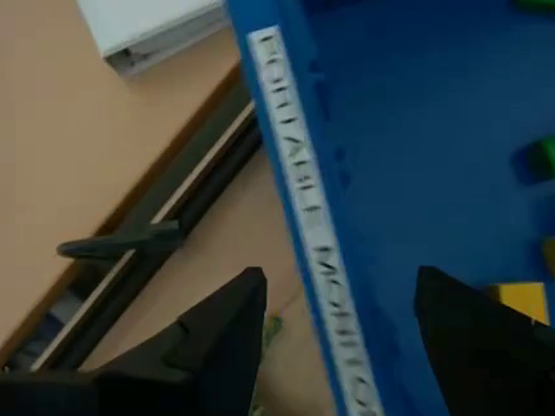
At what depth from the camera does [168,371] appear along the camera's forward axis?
5.7 centimetres

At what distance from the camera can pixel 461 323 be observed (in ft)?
0.260

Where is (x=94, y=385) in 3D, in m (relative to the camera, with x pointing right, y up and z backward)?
(-0.015, -0.015, -0.035)

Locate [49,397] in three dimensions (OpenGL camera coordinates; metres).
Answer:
(-0.019, -0.016, -0.036)

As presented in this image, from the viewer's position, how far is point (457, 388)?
0.081 metres

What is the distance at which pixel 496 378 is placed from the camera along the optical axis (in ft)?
0.222

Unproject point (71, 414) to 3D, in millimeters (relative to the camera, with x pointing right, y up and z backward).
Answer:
(-17, -17, -36)

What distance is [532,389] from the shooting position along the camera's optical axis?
0.058 m

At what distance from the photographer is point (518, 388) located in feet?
0.203

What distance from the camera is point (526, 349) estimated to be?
6.2 cm

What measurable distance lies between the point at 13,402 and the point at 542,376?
0.208 ft

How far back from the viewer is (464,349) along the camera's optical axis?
0.256 ft

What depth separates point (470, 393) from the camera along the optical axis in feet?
0.249
